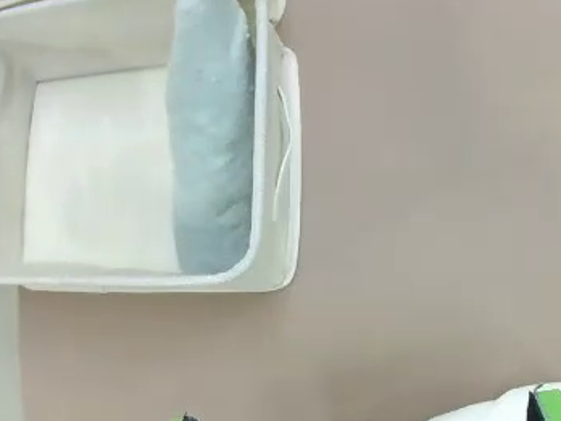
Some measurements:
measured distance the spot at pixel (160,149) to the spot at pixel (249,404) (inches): 9.5
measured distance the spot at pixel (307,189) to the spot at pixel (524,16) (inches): 10.3
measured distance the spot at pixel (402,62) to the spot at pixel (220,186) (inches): 8.3
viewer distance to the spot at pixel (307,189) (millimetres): 502
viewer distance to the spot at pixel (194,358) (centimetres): 49.5
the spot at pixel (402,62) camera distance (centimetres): 50.5
